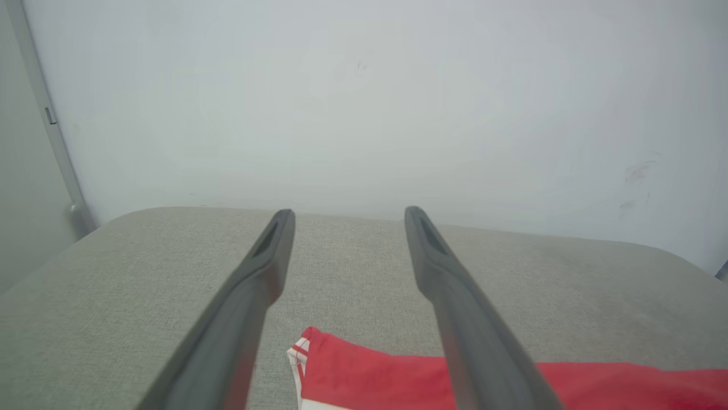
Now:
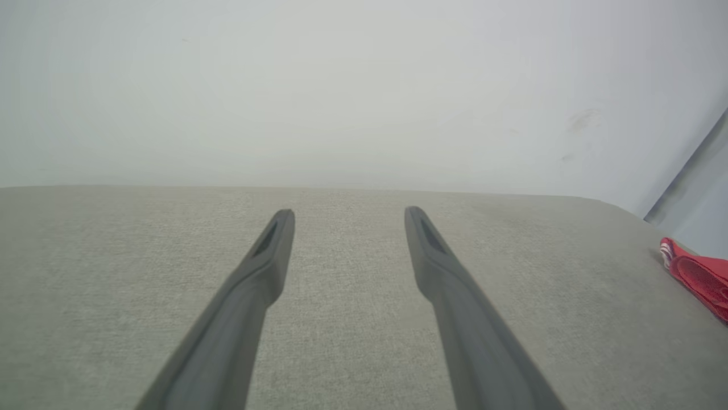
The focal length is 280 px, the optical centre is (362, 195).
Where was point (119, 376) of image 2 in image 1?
[306, 326]
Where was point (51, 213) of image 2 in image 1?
[229, 227]
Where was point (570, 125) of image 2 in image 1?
[627, 176]
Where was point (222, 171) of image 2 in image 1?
[319, 203]
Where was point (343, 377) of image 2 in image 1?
[439, 346]
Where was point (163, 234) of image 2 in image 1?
[305, 247]
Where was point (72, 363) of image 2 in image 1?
[277, 317]
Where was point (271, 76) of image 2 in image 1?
[365, 134]
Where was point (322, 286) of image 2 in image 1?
[417, 291]
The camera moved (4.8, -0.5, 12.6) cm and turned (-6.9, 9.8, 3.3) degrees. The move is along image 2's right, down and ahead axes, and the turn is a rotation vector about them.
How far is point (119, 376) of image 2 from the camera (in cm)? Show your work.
Same point in image 1: (306, 326)
Lens distortion: too large to triangulate
Estimated depth ≈ 16.0 cm
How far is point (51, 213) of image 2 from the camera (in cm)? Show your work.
Same point in image 1: (229, 227)
Lens distortion: too large to triangulate
Estimated depth ≈ 28.1 cm
